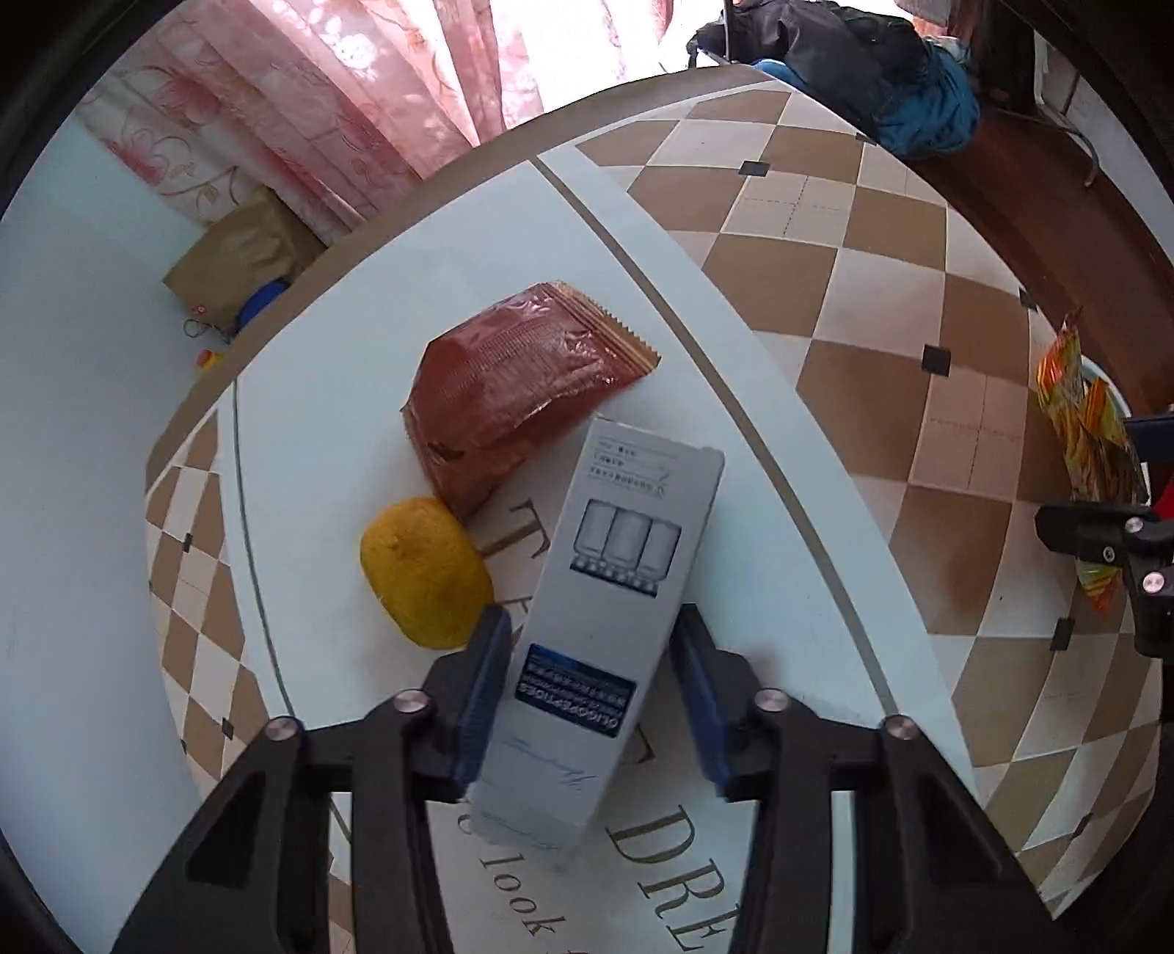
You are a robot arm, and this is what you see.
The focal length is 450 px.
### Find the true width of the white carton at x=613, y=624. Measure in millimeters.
Roughly 33 mm

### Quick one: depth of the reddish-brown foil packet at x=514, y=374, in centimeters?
Roughly 14 cm

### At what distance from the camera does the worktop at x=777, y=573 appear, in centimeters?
Roughly 13 cm

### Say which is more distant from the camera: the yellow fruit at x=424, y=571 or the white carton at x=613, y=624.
The yellow fruit

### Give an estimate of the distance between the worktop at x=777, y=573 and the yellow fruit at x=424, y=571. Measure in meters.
Roughly 0.11 m

